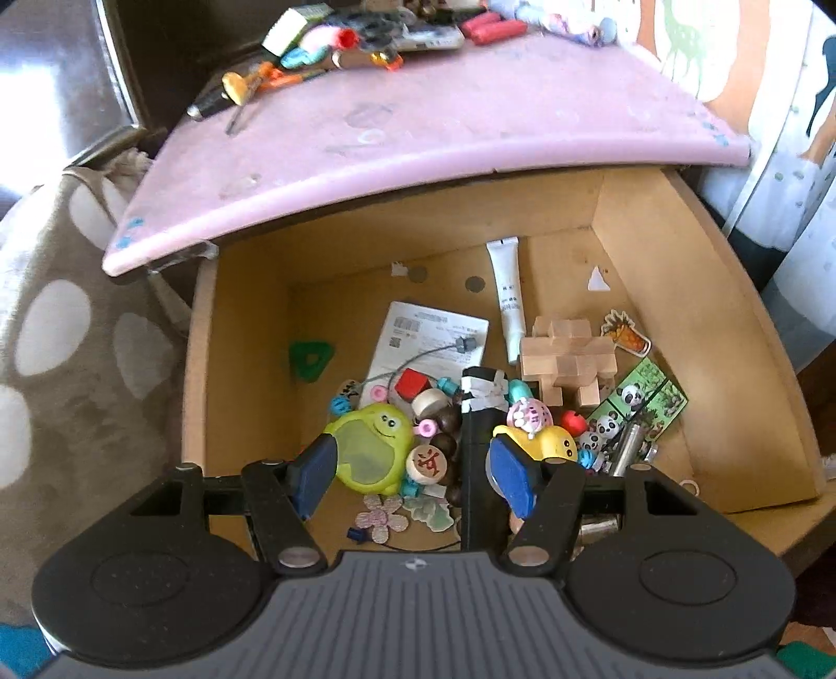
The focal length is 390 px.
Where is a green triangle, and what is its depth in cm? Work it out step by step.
Location: (310, 361)
Edge pixels: (311, 340), (311, 383)
Size in the image = 383 − 340 = 43 px
True size ≈ 4.2 cm
Distance = focal length × true size / size in the image = 390 × 4.2 / 43 = 38.1 cm
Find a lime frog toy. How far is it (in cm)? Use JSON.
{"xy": [371, 449], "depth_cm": 26.1}
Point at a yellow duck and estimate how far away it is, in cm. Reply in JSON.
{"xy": [544, 439], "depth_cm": 24.2}
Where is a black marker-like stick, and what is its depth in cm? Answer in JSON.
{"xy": [478, 418], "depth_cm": 25.8}
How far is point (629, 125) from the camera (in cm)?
19.3
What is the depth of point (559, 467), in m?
0.095
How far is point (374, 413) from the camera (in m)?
0.272
